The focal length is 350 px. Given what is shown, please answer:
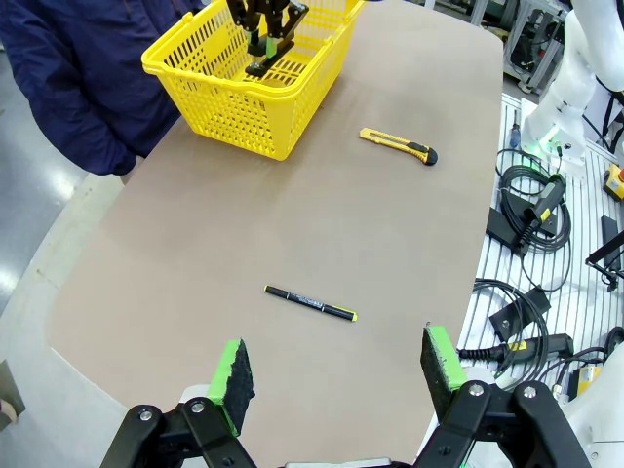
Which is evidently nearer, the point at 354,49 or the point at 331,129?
the point at 331,129

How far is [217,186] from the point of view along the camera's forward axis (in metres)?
0.56

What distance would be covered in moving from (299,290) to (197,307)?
5.84 inches

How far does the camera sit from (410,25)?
801 millimetres

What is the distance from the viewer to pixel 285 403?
426 millimetres

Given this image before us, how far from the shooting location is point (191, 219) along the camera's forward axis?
0.54 m

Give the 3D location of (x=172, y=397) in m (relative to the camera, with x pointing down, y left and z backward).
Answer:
(0.217, 0.189, -0.422)

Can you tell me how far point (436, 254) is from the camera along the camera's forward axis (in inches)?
20.54

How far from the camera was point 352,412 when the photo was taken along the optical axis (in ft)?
1.38

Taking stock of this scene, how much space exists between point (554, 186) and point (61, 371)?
75.07 inches

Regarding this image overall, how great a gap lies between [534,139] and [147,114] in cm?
96.8

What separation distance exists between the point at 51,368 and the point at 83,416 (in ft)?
0.92

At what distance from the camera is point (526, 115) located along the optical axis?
0.83m

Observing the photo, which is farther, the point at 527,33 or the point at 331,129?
the point at 527,33

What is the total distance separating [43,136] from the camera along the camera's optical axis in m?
1.82

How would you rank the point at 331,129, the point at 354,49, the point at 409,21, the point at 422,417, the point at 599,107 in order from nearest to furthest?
the point at 422,417, the point at 331,129, the point at 354,49, the point at 409,21, the point at 599,107

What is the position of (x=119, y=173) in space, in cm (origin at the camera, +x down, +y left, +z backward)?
(-15.6, 46.0, -75.4)
